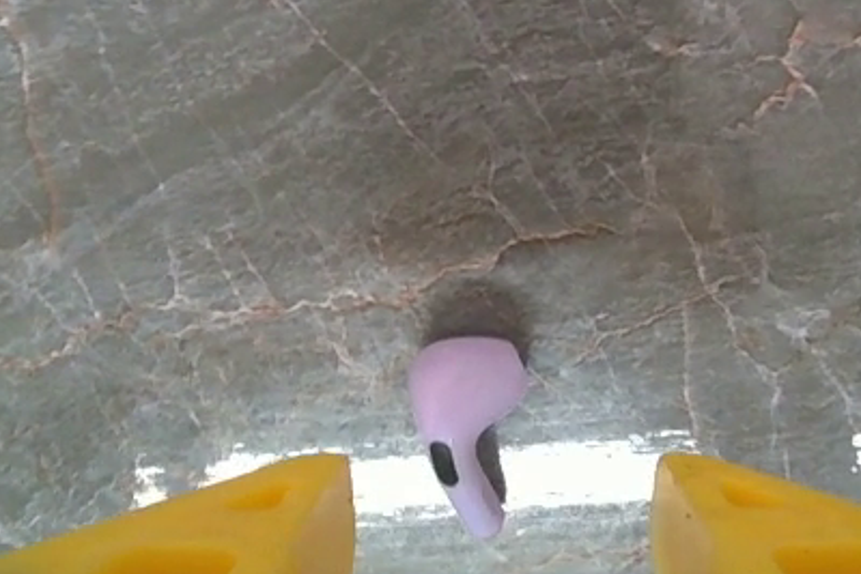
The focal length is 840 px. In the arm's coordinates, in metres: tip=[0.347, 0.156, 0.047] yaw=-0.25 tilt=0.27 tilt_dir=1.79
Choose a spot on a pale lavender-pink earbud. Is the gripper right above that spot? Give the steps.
Pale lavender-pink earbud: at (470, 383)
Going straight down, the gripper lands at: (525, 383)
Gap right in the picture ≈ -0.008 m
Gap up in the picture ≈ 0.001 m
Picture right, in the arm's axes = (cos(yaw), sin(yaw)) = (cos(-0.25), sin(-0.25)) = (0.969, -0.247)
Picture up, in the arm's axes = (-sin(yaw), cos(yaw)) = (0.247, 0.969)
Move = gap right × picture right + gap up × picture up = -0.008 × (0.969, -0.247) + 0.001 × (0.247, 0.969) = (-0.008, 0.003) m
New position = tip + move = (0.347, 0.156) + (-0.008, 0.003) = (0.339, 0.159) m
Length of the move = √((-0.008)² + 0.003²) = 0.009 m
Lined up (within 0.02 m)? 0.009 < 0.02, so yes
